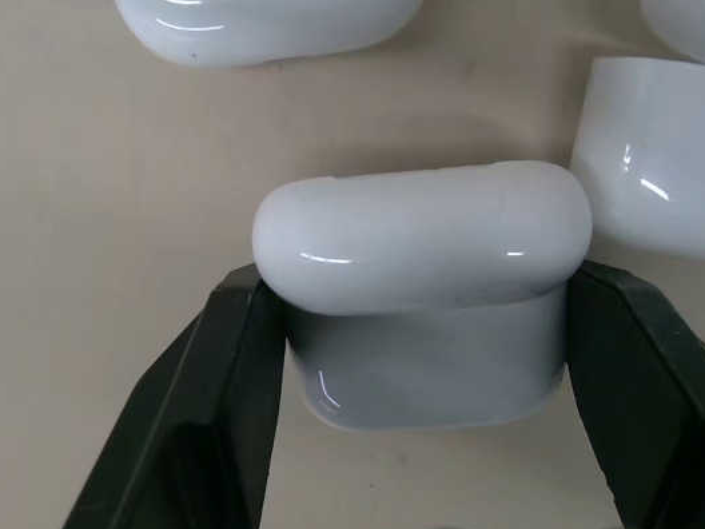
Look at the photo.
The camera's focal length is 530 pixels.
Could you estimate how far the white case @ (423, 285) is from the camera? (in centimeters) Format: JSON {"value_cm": 7.6}
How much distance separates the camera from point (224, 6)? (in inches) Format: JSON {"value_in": 2.6}
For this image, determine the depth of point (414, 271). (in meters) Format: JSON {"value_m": 0.075}
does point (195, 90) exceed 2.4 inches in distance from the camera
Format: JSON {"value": true}
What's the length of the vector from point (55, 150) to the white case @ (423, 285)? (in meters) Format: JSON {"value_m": 0.072}
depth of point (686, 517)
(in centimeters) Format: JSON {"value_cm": 6.4}
